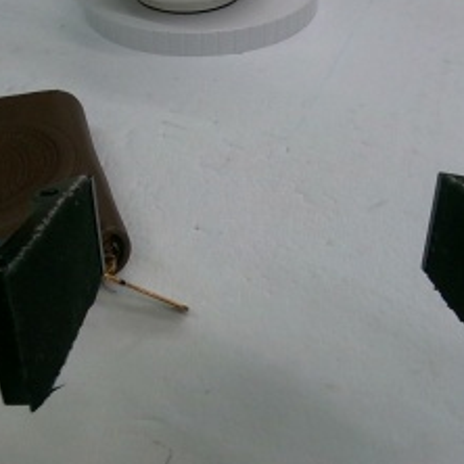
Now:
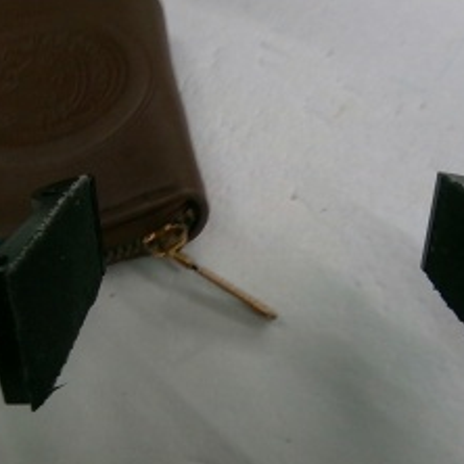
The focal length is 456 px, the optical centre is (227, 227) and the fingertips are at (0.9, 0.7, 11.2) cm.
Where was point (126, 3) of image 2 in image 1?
[52, 106]
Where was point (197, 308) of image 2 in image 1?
[131, 315]
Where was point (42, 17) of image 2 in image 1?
out of view
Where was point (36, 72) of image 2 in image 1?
out of view
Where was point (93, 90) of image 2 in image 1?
[34, 171]
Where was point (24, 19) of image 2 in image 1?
out of view
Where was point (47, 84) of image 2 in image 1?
out of view
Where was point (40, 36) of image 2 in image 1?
out of view
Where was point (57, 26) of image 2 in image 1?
[1, 129]
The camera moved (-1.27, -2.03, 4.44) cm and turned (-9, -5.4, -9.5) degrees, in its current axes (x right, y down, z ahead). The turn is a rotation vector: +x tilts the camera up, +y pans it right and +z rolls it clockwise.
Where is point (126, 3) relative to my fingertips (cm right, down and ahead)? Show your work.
Match in image 1: (52, 106)
Lens distortion: small
With the camera's turn undone = (52, 106) rotated by (9, 5.4, 9.5) degrees = (119, 5)
Parallax in x = 119 - 126 = -7 px, too small to triangulate
Depth by eye ≈ 14.5 cm
Right of the camera = (x - centre x) * depth / focal length = (126 - 227) * 14.5 / 456 = -3.2 cm
Down from the camera = (y - centre y) * depth / focal length = (3 - 227) * 14.5 / 456 = -7.1 cm
From the fingertips = (right, down, depth) - fingertips = (-3.2, -7.1, 14.5) - (0.9, 0.7, 11.2) = (-4.1, -7.8, 3.3) cm
Between the fingers? no
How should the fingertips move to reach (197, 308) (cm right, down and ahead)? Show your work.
Match in image 1: (131, 315)
Lens distortion: small
With the camera's turn undone = (131, 315) rotated by (9, 5.4, 9.5) degrees = (169, 229)
Parallax in y = 229 - 308 = -79 px
Pixels from centre = 229 - 227 = 2 px
Depth = (focal length * move down - pixels from centre * move ahead) / parallax = (456 * (-2.03) - 2 * 4.44) / (-79) = (-925.68 - 8.88) / (-79) = -934.56 / (-79) = 11.8 cm
Right of the camera = (x - centre x) * depth / focal length = (197 - 227) * 11.8 / 456 = -0.8 cm
Down from the camera = (y - centre y) * depth / focal length = (308 - 227) * 11.8 / 456 = 2.1 cm
From the fingertips = (right, down, depth) - fingertips = (-0.8, 2.1, 11.8) - (0.9, 0.7, 11.2) = (-1.7, 1.4, 0.6) cm
Between the fingers? maybe
